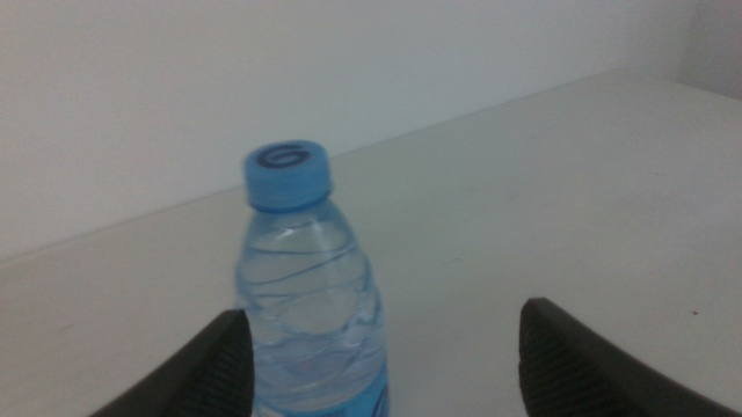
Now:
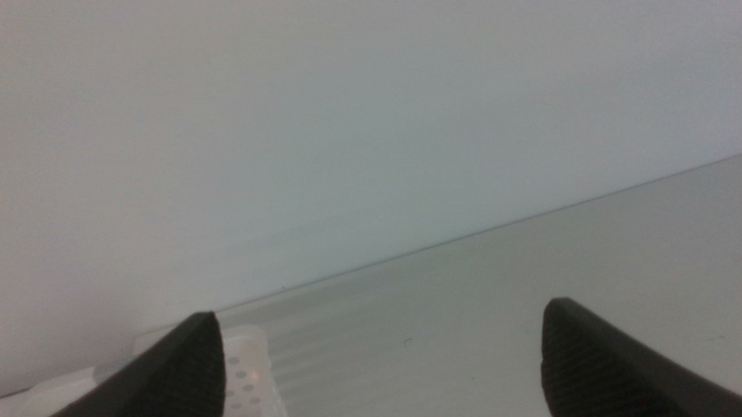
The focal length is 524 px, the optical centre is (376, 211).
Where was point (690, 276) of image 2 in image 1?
[415, 215]
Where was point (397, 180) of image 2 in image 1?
[56, 112]
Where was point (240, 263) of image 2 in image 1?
out of view
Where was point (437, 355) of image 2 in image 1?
[100, 332]
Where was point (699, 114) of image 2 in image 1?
[418, 68]
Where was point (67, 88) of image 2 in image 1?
out of view
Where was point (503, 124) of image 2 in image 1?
[200, 48]
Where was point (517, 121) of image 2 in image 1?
[217, 46]
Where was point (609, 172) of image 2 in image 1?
[337, 128]
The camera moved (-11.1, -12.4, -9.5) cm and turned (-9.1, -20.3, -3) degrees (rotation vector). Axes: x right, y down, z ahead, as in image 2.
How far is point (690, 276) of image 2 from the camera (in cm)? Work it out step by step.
In image 1: (415, 215)
Lens distortion: small
Without the rotation = (415, 215) rotated by (9.1, 20.3, 3) degrees = (620, 134)
Parallax in y = 134 − 276 = -142 px
Pixels from centre = 134 − 211 = -77 px
Depth = (focal length × move down − pixels from centre × move ahead) ÷ parallax = (524 × (-12.4) − (-77) × (-9.5)) ÷ (-142) = (-6497.6 − 731.5) ÷ (-142) = -7229.1 ÷ (-142) = 50.9 cm
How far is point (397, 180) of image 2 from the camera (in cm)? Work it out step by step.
In image 1: (56, 112)
Lens distortion: small
Without the rotation = (56, 112) rotated by (9.1, 20.3, 3) degrees = (272, 30)
Parallax in y = 30 − 180 = -150 px
Pixels from centre = 30 − 211 = -181 px
Depth = (focal length × move down − pixels from centre × move ahead) ÷ parallax = (524 × (-12.4) − (-181) × (-9.5)) ÷ (-150) = (-6497.6 − 1719.5) ÷ (-150) = -8217.1 ÷ (-150) = 54.8 cm
